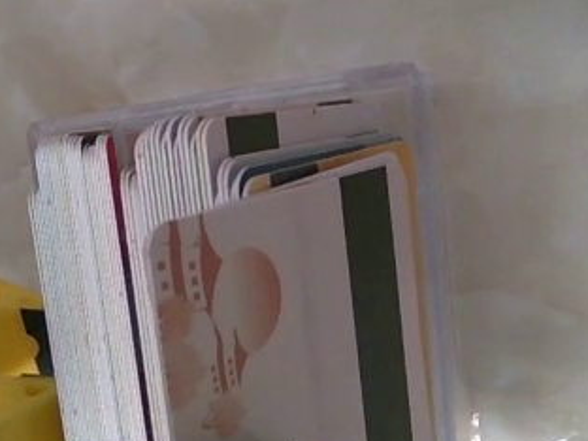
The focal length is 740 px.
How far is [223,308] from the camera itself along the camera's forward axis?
95 mm

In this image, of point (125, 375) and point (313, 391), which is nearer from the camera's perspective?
point (313, 391)

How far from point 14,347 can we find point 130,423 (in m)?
0.07

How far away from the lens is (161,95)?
20.0 cm

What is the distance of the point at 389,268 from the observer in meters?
0.13

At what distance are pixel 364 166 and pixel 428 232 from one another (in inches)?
2.23

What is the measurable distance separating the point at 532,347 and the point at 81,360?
0.311ft

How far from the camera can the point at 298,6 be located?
0.18 metres

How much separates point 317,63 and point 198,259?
9.6 cm

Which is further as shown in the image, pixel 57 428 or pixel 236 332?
pixel 57 428

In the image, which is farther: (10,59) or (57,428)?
(10,59)

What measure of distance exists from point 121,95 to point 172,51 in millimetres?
22

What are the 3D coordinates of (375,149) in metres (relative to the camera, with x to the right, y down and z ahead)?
(0.013, -0.011, 0.122)

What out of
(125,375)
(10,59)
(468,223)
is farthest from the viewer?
(10,59)

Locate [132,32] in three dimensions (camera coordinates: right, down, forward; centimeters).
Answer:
(-4.5, -5.2, 20.1)

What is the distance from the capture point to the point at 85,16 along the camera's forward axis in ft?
0.68

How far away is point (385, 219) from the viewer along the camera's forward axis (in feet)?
0.40

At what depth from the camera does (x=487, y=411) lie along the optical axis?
6.73 inches

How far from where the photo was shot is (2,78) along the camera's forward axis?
23.0 centimetres

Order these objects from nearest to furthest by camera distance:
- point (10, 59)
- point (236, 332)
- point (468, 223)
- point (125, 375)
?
point (236, 332) < point (125, 375) < point (468, 223) < point (10, 59)

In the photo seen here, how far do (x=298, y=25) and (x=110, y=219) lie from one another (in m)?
0.07

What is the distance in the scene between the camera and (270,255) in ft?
0.33

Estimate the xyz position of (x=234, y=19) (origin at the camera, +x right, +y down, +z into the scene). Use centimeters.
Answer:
(-1.5, -5.0, 18.5)
